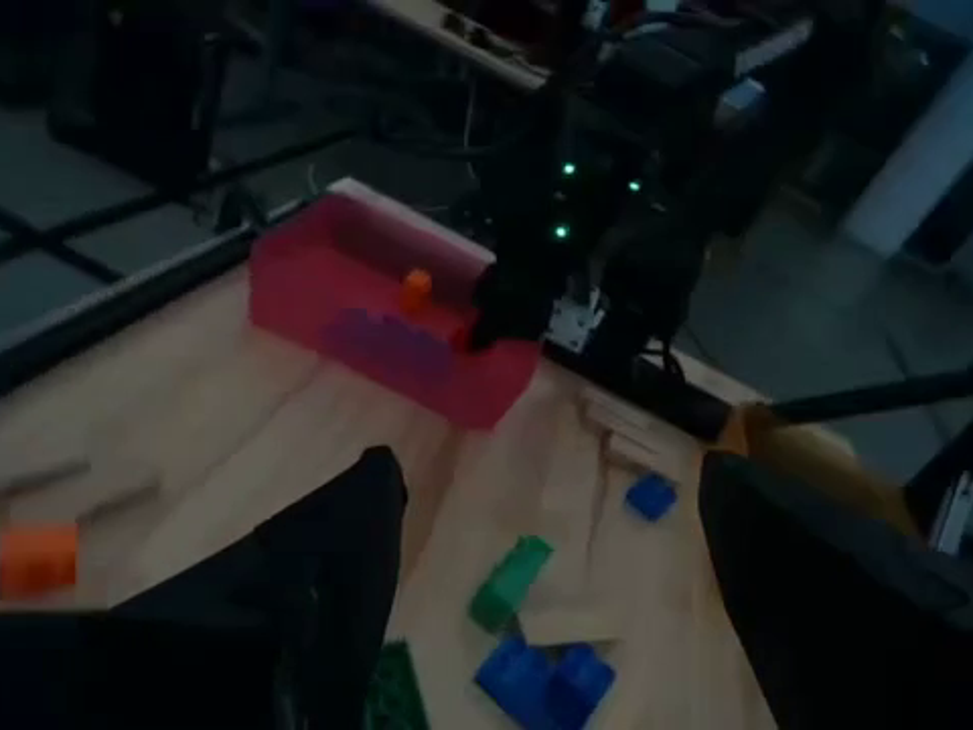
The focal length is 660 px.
* **Fingers up or down in cam image for the smooth blue block at (511, 678):** down
* **fingertips to the smooth blue block at (511, 678) along approach axis:** 0.19 m
